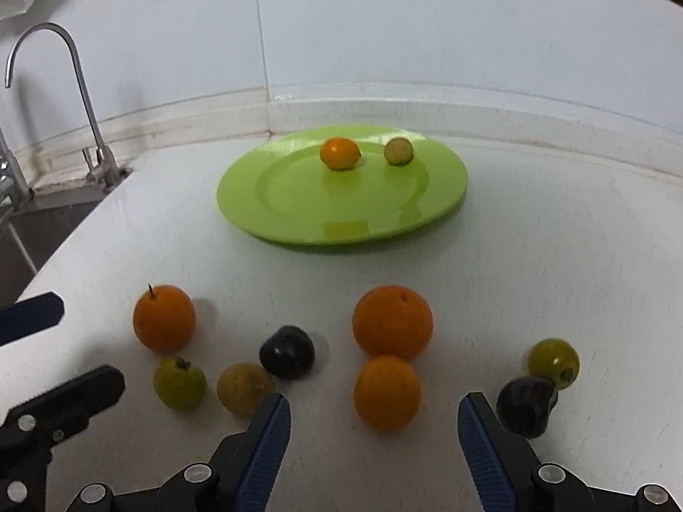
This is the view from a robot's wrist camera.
<question>The arm must reach the white worktop at pixel [644, 429], starting from the small orange at pixel [387, 391]; which direction across the image is that, left or right?
A. left B. right</question>
<answer>B</answer>
<question>If you sort the white worktop at pixel [644, 429] and the small orange at pixel [387, 391] by x ascending, which is at index 0, the small orange at pixel [387, 391] or the white worktop at pixel [644, 429]?
A. the small orange B. the white worktop</question>
<answer>A</answer>
